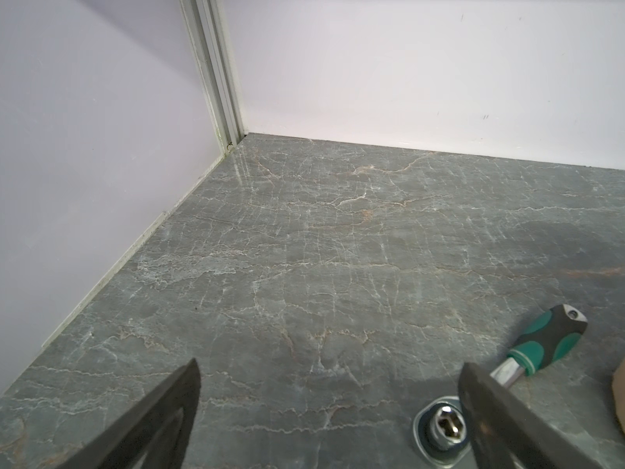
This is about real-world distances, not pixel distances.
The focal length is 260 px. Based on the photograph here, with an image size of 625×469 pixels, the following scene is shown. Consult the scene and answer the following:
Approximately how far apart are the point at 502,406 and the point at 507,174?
0.352 metres

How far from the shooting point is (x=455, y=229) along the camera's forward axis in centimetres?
27.0

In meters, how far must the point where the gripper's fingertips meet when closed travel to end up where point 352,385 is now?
0.098

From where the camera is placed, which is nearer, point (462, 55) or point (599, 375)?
point (599, 375)

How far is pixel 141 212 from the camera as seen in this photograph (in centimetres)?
30.6

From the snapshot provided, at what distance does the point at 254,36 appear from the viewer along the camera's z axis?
0.379 meters

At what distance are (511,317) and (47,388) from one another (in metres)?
0.342

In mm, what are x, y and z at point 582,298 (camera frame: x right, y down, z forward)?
(224, 50, 210)

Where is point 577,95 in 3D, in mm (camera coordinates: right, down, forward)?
(336, -165, 317)

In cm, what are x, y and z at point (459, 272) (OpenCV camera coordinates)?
(13.3, 3.2, 23.5)

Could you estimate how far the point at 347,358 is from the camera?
190mm

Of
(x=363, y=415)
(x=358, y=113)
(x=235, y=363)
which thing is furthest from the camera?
(x=358, y=113)

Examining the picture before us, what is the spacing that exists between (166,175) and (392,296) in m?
0.300

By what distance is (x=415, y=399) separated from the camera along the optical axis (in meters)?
0.169

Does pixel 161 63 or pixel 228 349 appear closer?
pixel 228 349

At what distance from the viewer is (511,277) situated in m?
0.227

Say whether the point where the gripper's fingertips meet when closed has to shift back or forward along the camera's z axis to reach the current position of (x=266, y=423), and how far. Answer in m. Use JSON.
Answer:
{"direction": "forward", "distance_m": 0.072}

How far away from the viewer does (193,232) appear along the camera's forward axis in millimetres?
291

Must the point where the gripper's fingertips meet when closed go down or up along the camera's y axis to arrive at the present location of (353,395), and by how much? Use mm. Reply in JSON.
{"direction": "down", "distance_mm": 49}

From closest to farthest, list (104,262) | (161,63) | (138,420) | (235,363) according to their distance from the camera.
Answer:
(138,420), (235,363), (104,262), (161,63)

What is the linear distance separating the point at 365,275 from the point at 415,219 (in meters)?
0.095

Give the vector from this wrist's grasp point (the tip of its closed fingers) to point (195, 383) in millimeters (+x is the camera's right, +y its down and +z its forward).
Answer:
(-45, 1, 4)

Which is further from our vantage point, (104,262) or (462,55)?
(462,55)

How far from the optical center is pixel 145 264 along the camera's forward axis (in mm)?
265

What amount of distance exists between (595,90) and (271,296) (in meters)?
0.449

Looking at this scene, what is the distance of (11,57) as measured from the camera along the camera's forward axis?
198mm

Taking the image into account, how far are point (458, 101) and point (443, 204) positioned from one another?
163 mm
